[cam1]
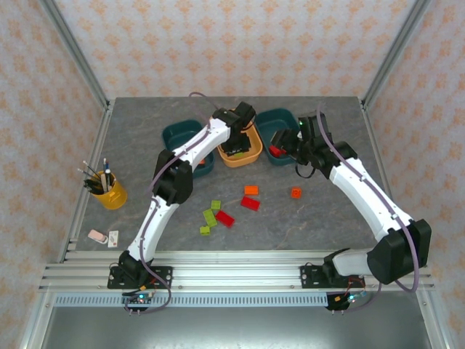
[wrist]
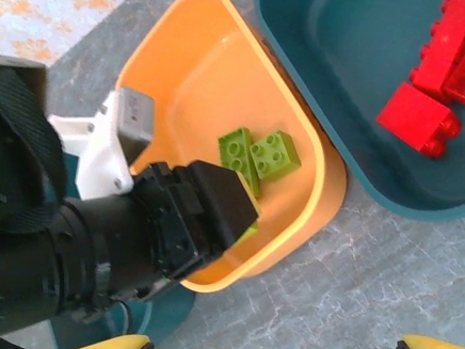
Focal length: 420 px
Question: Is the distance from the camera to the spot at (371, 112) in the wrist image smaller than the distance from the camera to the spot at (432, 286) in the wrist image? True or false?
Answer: False

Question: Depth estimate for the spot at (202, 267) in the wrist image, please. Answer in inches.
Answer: 9.4 inches or so.

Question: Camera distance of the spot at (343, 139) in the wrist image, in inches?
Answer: I'd say 10.2 inches.

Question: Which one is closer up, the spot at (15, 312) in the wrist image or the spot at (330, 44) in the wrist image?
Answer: That's the spot at (15, 312) in the wrist image.

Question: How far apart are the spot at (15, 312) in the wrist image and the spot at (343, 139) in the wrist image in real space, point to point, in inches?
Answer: Somewhere around 7.8 inches.

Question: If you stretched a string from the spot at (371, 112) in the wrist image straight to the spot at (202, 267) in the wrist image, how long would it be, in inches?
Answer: They're about 6.8 inches apart.

